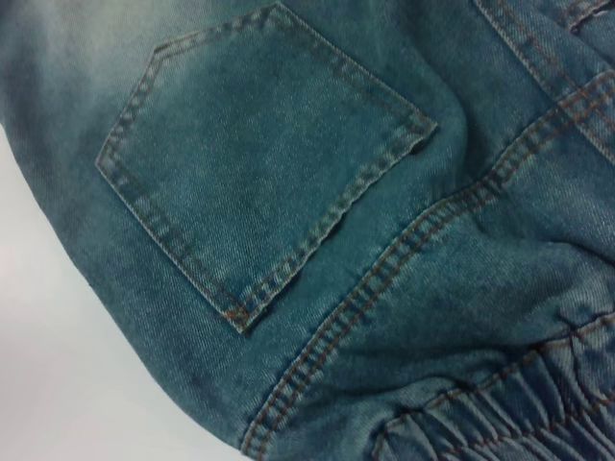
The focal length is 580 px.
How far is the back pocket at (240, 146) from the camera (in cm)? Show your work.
Real size ~ 12.1 cm
Edge pixels: (154, 239), (334, 47)
Size in the image = sqrt((334 - 154)**2 + (239 - 47)**2) = 263 px
Distance = focal length * real size / size in the image = 580 * 12.1 / 263 = 26.7 cm
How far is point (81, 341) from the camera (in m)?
0.262
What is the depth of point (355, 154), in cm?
25.1
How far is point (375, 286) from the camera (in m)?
0.224
